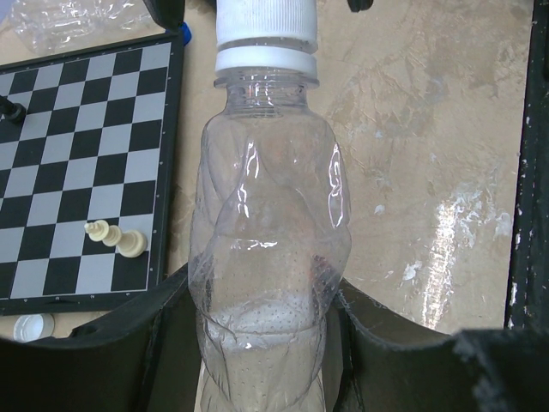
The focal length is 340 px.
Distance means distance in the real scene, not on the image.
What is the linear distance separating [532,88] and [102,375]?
392 mm

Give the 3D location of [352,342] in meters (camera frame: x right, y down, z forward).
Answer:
(0.015, 0.027, 0.068)

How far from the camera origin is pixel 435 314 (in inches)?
10.29

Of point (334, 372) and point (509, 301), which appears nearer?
point (334, 372)

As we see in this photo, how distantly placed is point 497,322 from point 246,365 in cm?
24.3

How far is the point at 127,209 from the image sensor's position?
321mm

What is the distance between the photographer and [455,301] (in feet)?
0.859

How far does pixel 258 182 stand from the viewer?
89 millimetres

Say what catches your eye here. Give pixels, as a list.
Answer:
- clear bottle [270,215]

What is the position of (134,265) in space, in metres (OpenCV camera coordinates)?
(-0.132, 0.051, 0.301)

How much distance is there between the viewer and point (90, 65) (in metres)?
0.399

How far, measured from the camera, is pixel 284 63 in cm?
8.9

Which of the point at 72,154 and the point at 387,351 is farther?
the point at 72,154

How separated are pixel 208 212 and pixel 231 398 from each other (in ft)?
0.168

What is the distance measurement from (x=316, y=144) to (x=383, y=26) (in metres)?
0.343

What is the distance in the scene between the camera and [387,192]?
11.87 inches

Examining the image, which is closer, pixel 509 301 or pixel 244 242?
pixel 244 242

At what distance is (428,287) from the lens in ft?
0.882
